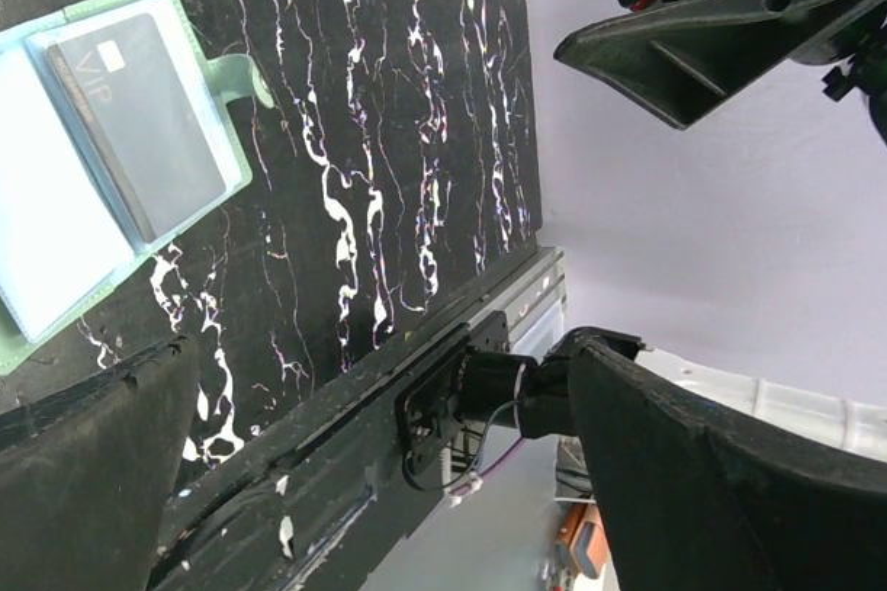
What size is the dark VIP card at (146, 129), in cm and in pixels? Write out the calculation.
Real span ≈ 8.4 cm
Edges: (96, 30), (191, 215)
Apparent span = sqrt((191 - 96)^2 + (215 - 30)^2) = 208 px
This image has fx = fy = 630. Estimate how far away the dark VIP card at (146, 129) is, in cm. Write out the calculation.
Depth = focal length * real span / apparent span = 630 * 8.4 / 208 = 25.4 cm
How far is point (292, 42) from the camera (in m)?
0.360
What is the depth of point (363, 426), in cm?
44.4
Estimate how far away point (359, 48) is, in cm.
41.6
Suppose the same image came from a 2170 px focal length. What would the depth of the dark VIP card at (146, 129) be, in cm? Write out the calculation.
Depth = focal length * real span / apparent span = 2170 * 8.4 / 208 = 87.6 cm
